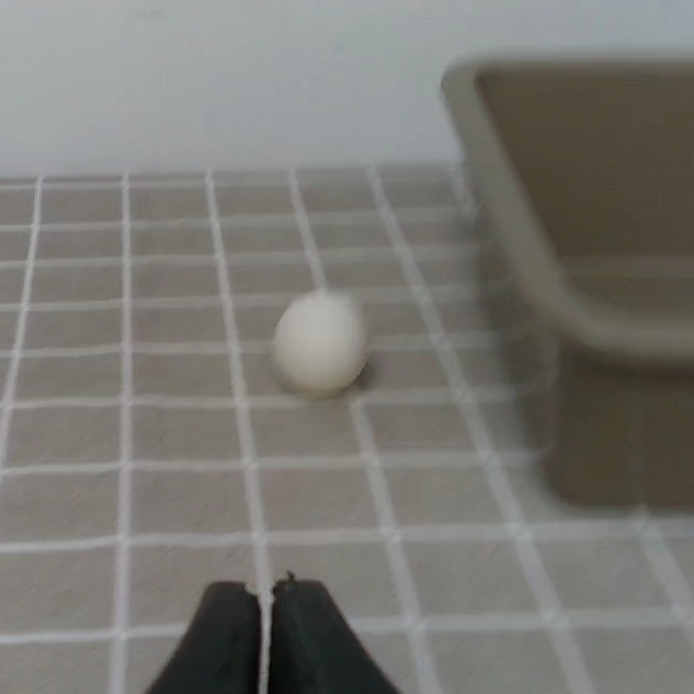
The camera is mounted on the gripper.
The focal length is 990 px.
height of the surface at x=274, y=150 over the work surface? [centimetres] It's 1.7 cm up.
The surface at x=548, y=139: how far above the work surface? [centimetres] Its height is 7.2 cm.
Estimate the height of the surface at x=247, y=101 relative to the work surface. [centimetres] It's 4.6 cm up.
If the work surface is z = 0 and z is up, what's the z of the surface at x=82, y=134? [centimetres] It's 2.6 cm up.
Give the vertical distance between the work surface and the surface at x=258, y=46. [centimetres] It's 7.6 cm up.
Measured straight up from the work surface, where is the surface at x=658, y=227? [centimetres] It's 3.2 cm up.
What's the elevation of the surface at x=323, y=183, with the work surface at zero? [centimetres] It's 0.0 cm up.
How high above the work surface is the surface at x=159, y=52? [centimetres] Its height is 7.2 cm.
